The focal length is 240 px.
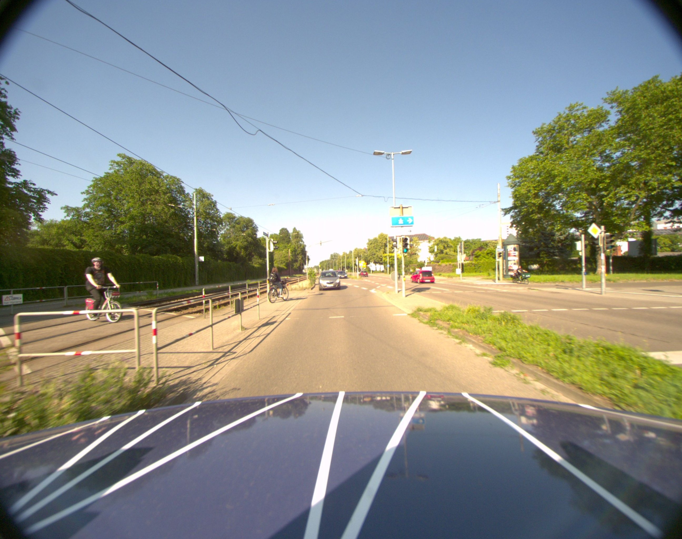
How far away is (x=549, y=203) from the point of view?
107 feet

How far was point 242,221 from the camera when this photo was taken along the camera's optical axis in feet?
168

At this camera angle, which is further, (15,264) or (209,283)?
(209,283)

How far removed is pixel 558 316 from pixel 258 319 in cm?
978

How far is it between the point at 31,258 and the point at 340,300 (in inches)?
647

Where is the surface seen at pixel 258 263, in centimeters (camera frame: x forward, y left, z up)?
(5284, 1857, 188)

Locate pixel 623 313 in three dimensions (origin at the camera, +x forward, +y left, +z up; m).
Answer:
(8.18, -9.59, -1.39)

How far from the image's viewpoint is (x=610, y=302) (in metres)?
10.5

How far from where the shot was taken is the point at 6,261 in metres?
11.6

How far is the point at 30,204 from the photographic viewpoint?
51.0ft

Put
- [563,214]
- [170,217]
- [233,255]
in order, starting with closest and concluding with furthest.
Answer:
1. [563,214]
2. [170,217]
3. [233,255]

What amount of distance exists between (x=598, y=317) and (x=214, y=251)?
4128 cm

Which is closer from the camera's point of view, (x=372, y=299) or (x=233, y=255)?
(x=372, y=299)

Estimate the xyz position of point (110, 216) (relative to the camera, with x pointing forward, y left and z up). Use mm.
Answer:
(28530, 27615, 6670)

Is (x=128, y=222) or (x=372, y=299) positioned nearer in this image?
(x=372, y=299)

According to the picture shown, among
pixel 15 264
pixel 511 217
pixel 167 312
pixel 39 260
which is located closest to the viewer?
pixel 167 312

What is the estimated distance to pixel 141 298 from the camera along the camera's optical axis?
14744mm

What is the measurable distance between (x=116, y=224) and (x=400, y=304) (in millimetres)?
34764

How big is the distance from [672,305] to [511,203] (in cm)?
2644

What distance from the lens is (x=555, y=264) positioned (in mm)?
41280

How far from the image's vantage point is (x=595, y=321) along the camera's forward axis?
7045 millimetres

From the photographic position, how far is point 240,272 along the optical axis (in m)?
40.9

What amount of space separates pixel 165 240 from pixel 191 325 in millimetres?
24099
